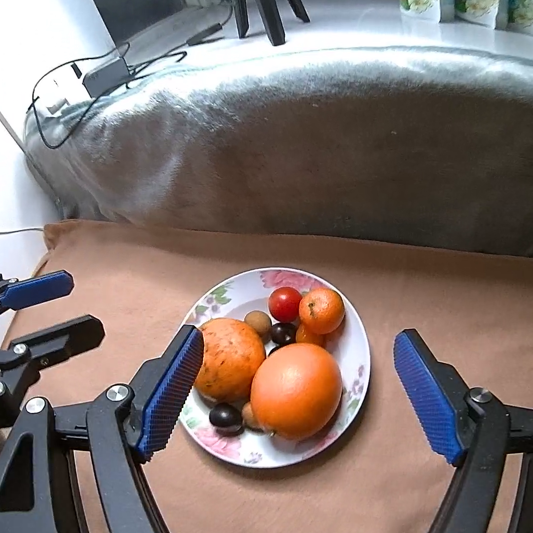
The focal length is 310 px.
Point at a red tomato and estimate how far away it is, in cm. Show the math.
Position in the image: (284, 302)
Endpoints: (280, 321), (287, 286)
Size in pixels = sqrt((287 - 280)**2 + (321 - 286)**2) = 36 px
True size ~ 3.0 cm
Depth = focal length * true size / size in pixels = 310 * 3.0 / 36 = 25.8 cm
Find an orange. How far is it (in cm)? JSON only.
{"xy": [295, 394], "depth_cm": 17.9}
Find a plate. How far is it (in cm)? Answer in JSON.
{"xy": [245, 293], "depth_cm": 29.0}
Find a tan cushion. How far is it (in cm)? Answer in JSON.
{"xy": [518, 324], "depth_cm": 21.9}
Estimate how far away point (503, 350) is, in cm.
21.3
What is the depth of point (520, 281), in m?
0.24
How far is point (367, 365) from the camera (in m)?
0.22
